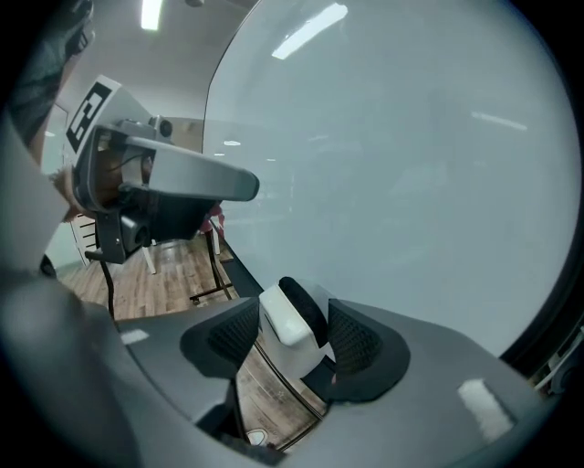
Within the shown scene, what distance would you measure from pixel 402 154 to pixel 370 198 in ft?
0.143

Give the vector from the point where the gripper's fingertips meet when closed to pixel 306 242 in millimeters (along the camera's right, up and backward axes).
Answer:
(23, 40, -72)

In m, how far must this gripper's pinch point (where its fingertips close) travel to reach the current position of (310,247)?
0.081

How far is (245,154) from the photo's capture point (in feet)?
0.868

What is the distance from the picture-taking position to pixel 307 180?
0.156 metres

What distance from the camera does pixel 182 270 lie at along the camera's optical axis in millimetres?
1457

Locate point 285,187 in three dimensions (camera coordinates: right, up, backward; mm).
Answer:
(-12, 63, -190)

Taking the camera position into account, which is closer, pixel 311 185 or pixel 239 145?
pixel 311 185

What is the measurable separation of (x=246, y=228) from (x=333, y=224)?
0.227 metres

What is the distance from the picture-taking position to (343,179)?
0.121 meters

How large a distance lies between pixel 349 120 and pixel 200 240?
266.0cm

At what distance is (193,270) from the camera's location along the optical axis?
150.1 centimetres

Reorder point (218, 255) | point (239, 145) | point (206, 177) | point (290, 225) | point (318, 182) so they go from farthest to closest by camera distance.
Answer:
point (218, 255)
point (239, 145)
point (290, 225)
point (318, 182)
point (206, 177)

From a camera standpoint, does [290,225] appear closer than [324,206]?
No

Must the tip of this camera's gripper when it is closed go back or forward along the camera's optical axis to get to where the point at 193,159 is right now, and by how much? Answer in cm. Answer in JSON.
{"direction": "back", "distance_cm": 3.3}

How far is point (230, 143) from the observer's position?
327 millimetres

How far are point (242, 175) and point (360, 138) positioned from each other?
4.06 inches

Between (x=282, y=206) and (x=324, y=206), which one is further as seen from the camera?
(x=282, y=206)

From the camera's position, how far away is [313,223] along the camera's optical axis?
0.536ft

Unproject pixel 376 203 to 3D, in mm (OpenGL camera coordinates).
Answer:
(68, 24, -103)

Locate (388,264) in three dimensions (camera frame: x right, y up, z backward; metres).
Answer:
(0.081, -0.027, -0.103)

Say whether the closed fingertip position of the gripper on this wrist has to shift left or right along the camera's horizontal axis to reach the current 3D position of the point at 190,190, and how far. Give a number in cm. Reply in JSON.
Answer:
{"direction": "left", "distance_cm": 6.4}

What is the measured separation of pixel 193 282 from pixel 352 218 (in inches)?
70.14

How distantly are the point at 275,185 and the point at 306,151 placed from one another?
0.249 feet

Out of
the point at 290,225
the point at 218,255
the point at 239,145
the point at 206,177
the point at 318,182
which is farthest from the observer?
the point at 218,255

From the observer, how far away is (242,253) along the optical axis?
35.6cm

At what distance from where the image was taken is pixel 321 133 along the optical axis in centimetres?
12.6
